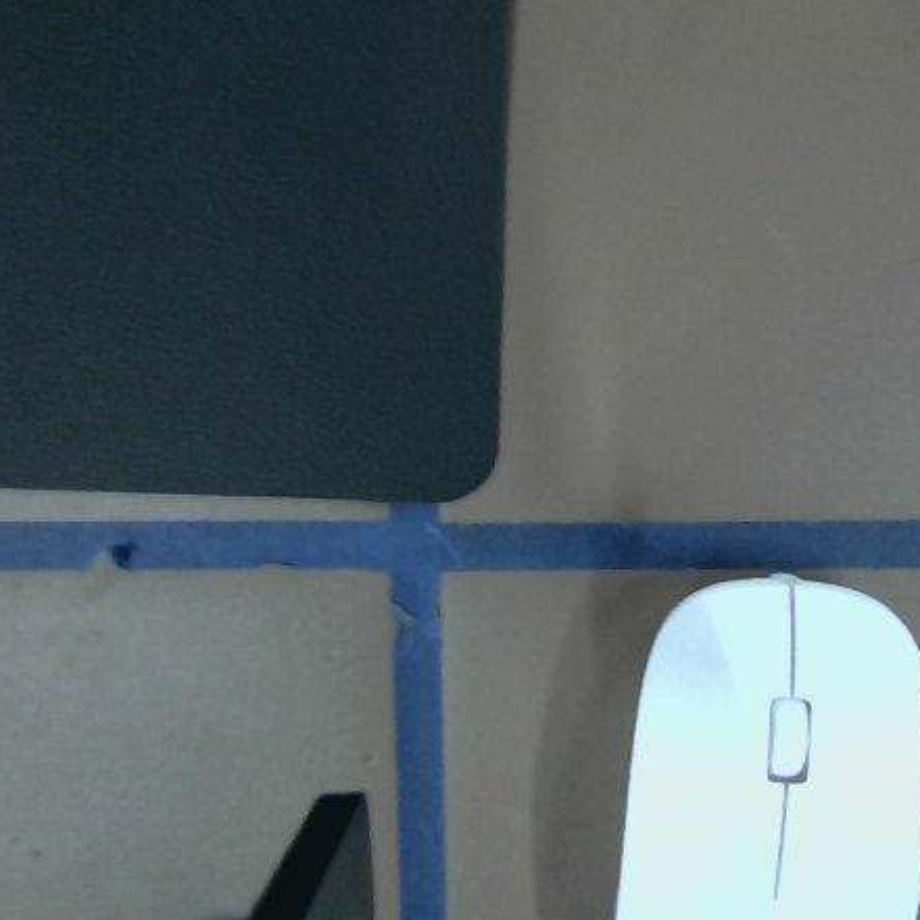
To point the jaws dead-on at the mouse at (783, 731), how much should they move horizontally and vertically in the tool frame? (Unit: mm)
Right by 25 millimetres; up by 4 millimetres.
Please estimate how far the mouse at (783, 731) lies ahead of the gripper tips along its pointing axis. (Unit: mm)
22 millimetres.
